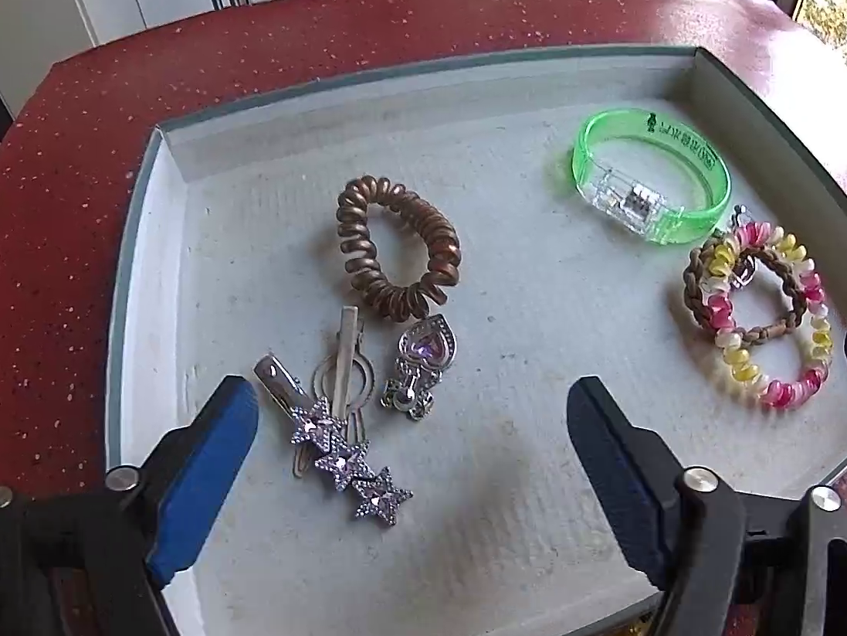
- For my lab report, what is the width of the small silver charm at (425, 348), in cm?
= 1.4
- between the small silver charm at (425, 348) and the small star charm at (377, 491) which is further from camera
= small silver charm
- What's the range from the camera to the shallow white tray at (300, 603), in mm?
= 106
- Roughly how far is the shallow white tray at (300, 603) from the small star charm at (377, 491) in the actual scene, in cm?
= 4.2
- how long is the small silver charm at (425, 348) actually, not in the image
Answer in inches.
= 1.3
